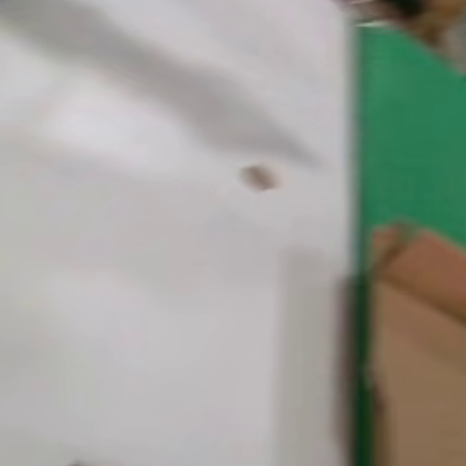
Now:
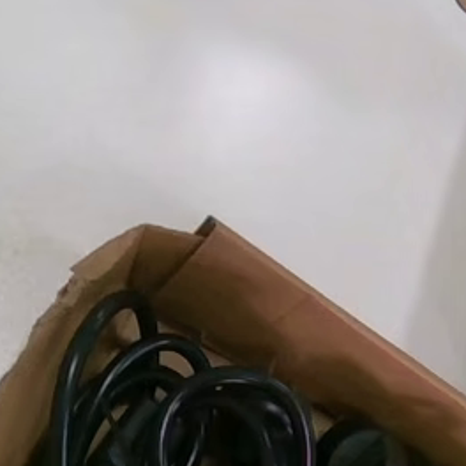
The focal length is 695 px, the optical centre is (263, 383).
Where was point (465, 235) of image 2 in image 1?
[303, 385]
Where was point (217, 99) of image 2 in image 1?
[59, 331]
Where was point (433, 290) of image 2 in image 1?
[287, 443]
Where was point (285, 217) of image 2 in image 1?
[141, 420]
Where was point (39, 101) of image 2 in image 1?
out of view
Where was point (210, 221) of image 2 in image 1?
out of view
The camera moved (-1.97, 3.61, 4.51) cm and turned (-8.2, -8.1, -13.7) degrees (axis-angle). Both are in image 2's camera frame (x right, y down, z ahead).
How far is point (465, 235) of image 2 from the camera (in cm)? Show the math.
Same point in image 1: (303, 385)
Lens distortion: small
Corrected for the turn = (303, 385) rotated by (8.2, 8.1, 13.7) degrees = (413, 306)
Shift in y = 306 - 235 = 71 px
Pixels from centre = 306 - 383 = -77 px
Depth = (focal length × move down - pixels from centre × move ahead) / shift = (695 × 3.61 - (-77) × 4.51) / 71 = (2508.95 - (-347.27)) / 71 = 2856.22 / 71 = 40.2 cm
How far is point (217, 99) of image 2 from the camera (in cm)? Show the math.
Same point in image 1: (59, 331)
Lens distortion: small
Corrected for the turn = (59, 331) rotated by (8.2, 8.1, 13.7) degrees = (187, 198)
Shift in y = 198 - 99 = 99 px
Pixels from centre = 198 - 383 = -185 px
Depth = (focal length × move down - pixels from centre × move ahead) / shift = (695 × 3.61 - (-185) × 4.51) / 99 = (2508.95 - (-834.35)) / 99 = 3343.3 / 99 = 33.8 cm
